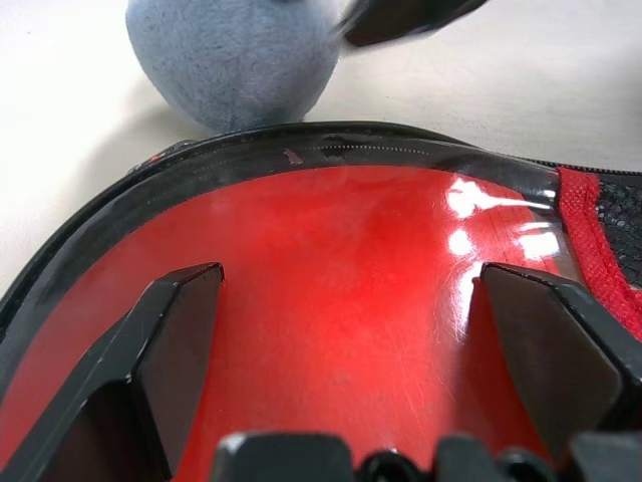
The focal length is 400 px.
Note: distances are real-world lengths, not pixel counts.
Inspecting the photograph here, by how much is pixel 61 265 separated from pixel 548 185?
0.147 meters

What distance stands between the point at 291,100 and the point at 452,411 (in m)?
0.112

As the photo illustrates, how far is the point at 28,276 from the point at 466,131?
165 mm

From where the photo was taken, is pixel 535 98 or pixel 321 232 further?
pixel 535 98

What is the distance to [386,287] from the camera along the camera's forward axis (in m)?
0.107

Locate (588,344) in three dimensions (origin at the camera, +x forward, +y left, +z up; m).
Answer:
(0.065, -0.044, -0.017)

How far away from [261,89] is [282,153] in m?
0.024

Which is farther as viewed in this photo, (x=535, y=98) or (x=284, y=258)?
(x=535, y=98)

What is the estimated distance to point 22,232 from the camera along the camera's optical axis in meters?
0.138

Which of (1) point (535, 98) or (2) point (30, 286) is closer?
(2) point (30, 286)

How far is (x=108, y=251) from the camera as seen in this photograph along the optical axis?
0.113 metres

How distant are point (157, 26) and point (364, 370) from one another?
0.119 m

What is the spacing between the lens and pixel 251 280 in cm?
10.9

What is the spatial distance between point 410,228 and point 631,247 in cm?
6.3

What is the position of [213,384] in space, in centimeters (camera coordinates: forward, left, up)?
(9.5, 2.6, -3.4)

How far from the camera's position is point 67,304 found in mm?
104

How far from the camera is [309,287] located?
108 millimetres

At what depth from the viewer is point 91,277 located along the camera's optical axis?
10.8 centimetres

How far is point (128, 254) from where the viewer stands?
0.113 m

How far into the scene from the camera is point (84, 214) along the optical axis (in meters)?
0.118

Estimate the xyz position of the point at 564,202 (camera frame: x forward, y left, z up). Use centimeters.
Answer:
(12.1, -7.5, 1.3)
